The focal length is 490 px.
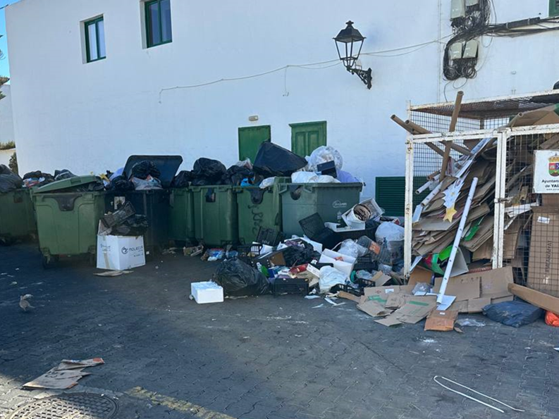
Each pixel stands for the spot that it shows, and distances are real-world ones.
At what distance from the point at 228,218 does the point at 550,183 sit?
14.8 ft

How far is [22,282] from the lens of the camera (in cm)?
659

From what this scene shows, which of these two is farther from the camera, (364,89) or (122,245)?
(364,89)

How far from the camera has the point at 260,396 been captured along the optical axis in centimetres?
328

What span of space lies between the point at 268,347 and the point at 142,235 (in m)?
4.04

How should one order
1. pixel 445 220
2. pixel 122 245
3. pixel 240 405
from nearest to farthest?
pixel 240 405, pixel 445 220, pixel 122 245

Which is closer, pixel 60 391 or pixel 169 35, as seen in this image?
pixel 60 391

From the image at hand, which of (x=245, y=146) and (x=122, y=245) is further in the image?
(x=245, y=146)

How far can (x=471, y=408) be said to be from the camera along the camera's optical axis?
10.4 feet

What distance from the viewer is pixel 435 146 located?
20.6 ft

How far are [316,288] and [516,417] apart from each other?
9.94ft

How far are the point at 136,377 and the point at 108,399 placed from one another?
36 cm

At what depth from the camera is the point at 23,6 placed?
1430 centimetres

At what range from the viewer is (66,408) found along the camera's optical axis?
3049mm

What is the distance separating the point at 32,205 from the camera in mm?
10153

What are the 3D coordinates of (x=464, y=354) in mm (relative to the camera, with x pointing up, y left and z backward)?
(-1129, -1425, -4028)

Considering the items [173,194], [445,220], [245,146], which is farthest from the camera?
[245,146]

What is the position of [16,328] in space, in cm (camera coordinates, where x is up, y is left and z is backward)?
(-119, 261, -464)

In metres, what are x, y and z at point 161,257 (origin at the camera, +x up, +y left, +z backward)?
(-0.83, 2.06, -8.31)

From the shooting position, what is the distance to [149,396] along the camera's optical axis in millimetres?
3241

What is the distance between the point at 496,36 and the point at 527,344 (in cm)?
524

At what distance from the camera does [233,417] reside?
2.99 metres

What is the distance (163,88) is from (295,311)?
8.29 metres
